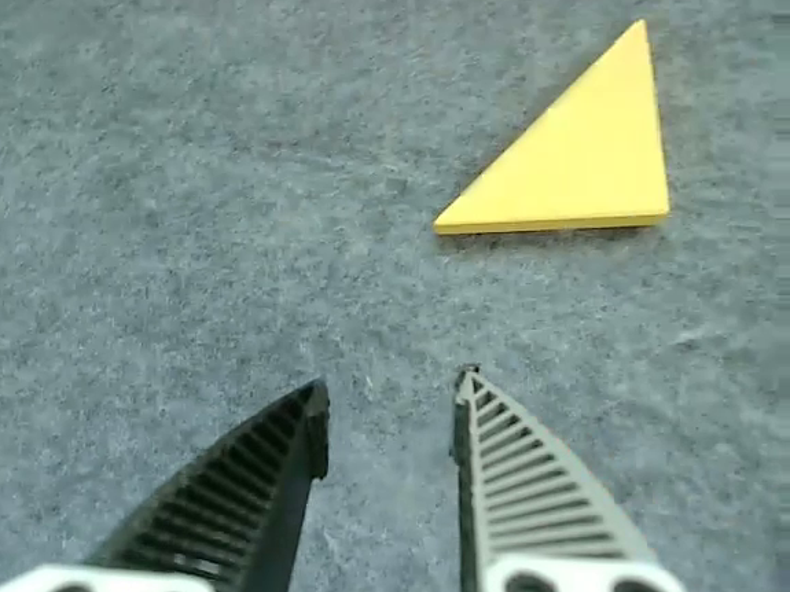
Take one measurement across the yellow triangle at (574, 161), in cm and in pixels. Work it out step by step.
Physical size: about 4.5 cm
Opposite edges: (535, 121), (638, 226)
Size in the image = sqrt((638 - 535)^2 + (226 - 121)^2) = 147 px
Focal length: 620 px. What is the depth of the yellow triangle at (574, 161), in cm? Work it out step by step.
Depth = focal length * physical size / size in the image = 620 * 4.5 / 147 = 19.0 cm
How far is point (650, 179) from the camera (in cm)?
18.1
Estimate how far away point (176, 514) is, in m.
0.090
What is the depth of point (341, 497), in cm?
18.0
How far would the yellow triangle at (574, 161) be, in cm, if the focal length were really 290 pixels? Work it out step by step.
Depth = focal length * physical size / size in the image = 290 * 4.5 / 147 = 8.9 cm
